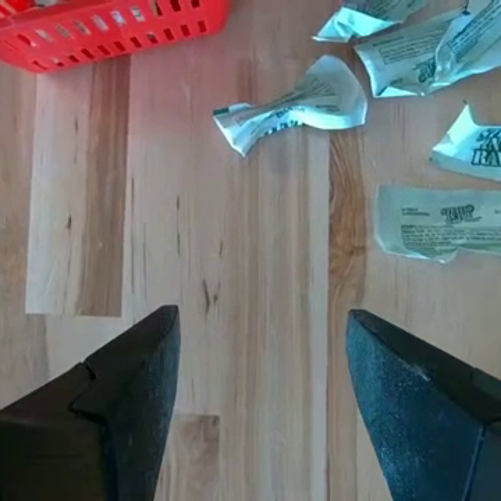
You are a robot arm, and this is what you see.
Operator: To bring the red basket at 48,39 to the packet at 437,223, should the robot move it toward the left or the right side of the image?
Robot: Right
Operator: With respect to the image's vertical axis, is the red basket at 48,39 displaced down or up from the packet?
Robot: Up
